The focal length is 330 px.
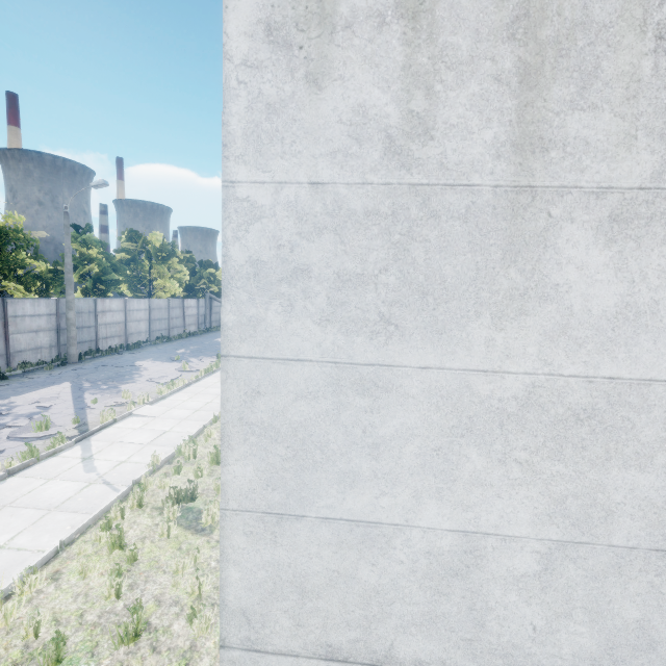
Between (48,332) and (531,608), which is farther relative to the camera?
(48,332)

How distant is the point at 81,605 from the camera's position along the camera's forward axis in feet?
15.4

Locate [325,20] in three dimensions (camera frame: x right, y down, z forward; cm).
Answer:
(-6, -226, 240)

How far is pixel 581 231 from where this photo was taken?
2412mm

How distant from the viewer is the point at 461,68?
7.76 ft

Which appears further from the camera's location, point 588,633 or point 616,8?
point 588,633

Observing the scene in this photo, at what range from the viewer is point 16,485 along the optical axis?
24.4 ft

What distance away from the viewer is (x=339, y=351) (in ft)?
8.68

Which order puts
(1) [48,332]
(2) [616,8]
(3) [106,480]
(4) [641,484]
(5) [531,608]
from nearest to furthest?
(2) [616,8] < (4) [641,484] < (5) [531,608] < (3) [106,480] < (1) [48,332]

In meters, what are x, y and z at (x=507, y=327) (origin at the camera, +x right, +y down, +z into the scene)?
(1.32, -0.04, 2.52)

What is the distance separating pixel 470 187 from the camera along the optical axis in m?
2.44

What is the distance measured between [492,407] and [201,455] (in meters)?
8.64

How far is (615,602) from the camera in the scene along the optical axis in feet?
8.77

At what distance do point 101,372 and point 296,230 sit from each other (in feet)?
64.3

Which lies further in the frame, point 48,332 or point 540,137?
point 48,332

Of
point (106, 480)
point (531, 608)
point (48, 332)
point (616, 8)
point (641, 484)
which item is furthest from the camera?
point (48, 332)

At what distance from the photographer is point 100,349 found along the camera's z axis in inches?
911

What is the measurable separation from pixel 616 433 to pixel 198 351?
84.7 feet

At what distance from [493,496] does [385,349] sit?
1473mm

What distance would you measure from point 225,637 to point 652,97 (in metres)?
5.43

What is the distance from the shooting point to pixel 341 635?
2.90m

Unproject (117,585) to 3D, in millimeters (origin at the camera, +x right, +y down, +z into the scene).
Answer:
(-3133, 3662, 4832)

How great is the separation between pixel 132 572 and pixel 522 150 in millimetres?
7415
